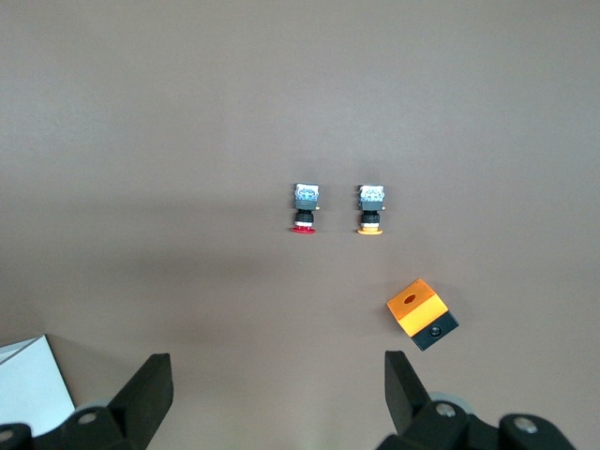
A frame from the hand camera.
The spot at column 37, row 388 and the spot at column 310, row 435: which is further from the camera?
spot at column 310, row 435
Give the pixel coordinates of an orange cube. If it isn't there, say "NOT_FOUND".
column 422, row 315
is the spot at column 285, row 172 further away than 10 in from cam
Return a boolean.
true
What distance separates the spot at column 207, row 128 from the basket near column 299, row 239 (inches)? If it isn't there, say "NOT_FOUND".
NOT_FOUND
